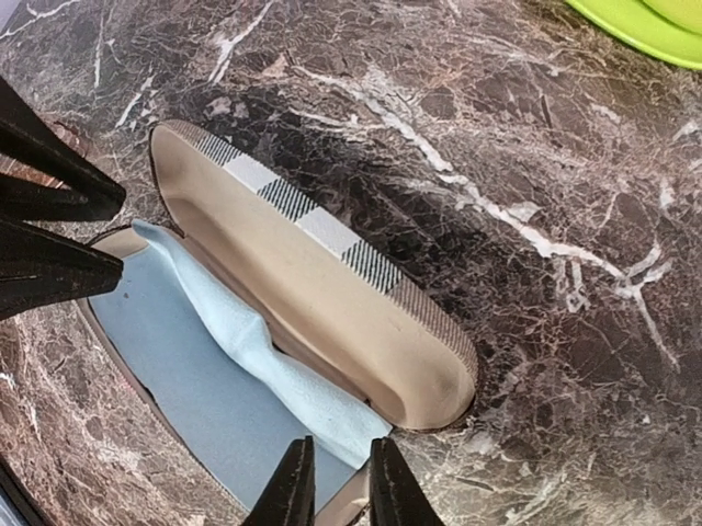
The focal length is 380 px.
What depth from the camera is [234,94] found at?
17.8 cm

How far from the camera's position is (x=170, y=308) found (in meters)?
0.150

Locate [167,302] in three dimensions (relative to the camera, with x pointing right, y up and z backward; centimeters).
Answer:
(-7.5, -1.7, -15.1)

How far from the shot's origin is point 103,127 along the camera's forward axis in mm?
201

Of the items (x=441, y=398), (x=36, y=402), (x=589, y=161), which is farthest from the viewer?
(x=36, y=402)

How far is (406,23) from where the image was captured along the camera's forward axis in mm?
160

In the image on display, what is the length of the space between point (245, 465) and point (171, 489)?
95mm

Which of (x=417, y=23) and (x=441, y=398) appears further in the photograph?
(x=417, y=23)

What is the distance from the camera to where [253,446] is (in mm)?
119

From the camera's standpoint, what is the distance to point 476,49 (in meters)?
0.151

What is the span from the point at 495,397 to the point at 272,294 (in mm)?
99

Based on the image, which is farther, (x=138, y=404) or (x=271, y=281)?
(x=138, y=404)

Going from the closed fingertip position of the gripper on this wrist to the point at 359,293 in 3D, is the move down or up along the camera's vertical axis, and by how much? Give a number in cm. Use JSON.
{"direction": "up", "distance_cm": 4.4}

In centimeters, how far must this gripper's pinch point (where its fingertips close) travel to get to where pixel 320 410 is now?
3.7

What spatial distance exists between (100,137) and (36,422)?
8.18 inches

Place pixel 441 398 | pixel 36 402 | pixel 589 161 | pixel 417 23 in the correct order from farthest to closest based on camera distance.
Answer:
pixel 36 402 → pixel 417 23 → pixel 589 161 → pixel 441 398

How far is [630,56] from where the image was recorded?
0.132 metres

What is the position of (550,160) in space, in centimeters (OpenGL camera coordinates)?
(8.9, 4.4, -13.9)

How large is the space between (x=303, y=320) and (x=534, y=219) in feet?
0.334

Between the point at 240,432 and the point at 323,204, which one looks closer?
the point at 240,432

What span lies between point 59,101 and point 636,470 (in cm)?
43.2

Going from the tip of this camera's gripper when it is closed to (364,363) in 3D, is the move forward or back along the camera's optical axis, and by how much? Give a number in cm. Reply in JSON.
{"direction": "forward", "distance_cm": 4.0}

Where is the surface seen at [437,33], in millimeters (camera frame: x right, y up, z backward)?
(47, 113, -156)

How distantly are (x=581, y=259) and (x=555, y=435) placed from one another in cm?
7.3

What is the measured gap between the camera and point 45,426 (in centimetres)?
19.1

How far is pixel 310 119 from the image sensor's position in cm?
16.6

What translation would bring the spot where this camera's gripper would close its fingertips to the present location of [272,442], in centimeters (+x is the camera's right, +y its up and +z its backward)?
(-2.5, -1.2, -3.0)
